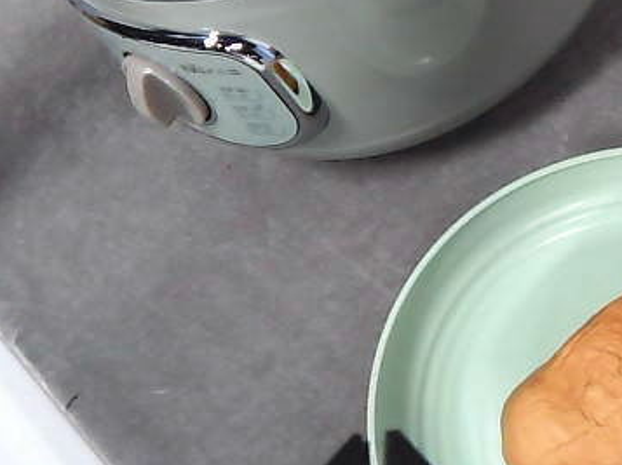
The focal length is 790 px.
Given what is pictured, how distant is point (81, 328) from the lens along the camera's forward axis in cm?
41.4

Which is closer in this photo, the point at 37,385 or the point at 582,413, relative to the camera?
the point at 582,413

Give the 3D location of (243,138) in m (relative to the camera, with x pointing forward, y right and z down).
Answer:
(0.341, -0.029, -0.040)

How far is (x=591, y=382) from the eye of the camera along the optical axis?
24.9 centimetres

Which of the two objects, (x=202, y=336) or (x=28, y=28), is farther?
(x=28, y=28)

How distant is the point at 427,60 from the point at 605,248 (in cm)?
10.3

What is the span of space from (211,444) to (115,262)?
118 millimetres

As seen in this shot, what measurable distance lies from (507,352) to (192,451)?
5.93 inches

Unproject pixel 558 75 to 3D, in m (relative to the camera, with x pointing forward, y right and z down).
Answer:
(0.353, 0.112, -0.071)

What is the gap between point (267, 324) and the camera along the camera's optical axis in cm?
36.8

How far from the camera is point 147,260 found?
1.355 ft

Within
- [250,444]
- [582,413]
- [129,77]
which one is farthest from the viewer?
[250,444]

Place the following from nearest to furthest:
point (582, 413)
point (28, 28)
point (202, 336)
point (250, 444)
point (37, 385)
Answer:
point (582, 413) < point (250, 444) < point (202, 336) < point (37, 385) < point (28, 28)

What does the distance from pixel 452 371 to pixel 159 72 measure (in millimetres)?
165

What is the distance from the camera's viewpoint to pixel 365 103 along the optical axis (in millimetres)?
312

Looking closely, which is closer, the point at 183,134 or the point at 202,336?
the point at 202,336

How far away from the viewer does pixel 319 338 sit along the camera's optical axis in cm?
35.3

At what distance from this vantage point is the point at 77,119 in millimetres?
475

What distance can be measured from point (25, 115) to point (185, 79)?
0.719ft

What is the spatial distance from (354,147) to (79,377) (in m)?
0.184

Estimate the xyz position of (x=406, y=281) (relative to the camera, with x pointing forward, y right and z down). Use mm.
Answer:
(317, 39, 20)

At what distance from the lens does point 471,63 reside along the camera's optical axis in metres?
0.306

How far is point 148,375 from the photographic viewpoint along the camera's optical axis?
1.262 ft
